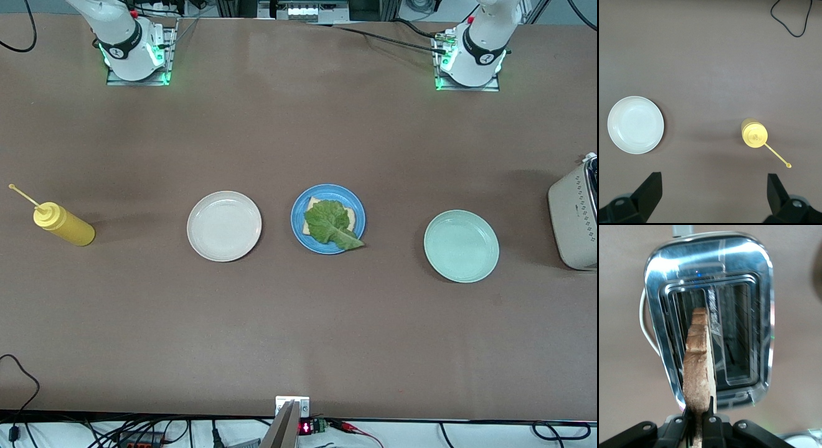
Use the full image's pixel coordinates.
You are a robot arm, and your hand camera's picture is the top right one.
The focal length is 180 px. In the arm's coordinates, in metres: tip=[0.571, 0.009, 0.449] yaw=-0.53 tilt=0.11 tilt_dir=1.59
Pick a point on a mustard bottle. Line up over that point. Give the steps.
Mustard bottle: pixel (754, 134)
Where the gripper would land: (731, 127)
Error right in the image ~ 0.061 m
Error up in the image ~ 0.001 m
Image right, in the arm's axes = (cos(yaw), sin(yaw)) = (cos(-0.53), sin(-0.53)) = (0.863, -0.506)
Image up, in the arm's axes = (-sin(yaw), cos(yaw)) = (0.506, 0.863)
Move = error right * image right + error up * image up = 0.061 * (0.863, -0.506) + 0.001 * (0.506, 0.863) = (0.053, -0.030) m
New position = tip + move = (0.571, 0.009) + (0.053, -0.030) = (0.624, -0.021) m
Distance to move = sqrt(0.053**2 + (-0.030)**2) = 0.061 m
Already lined up (within 0.02 m)? 0.061 >= 0.02, so no
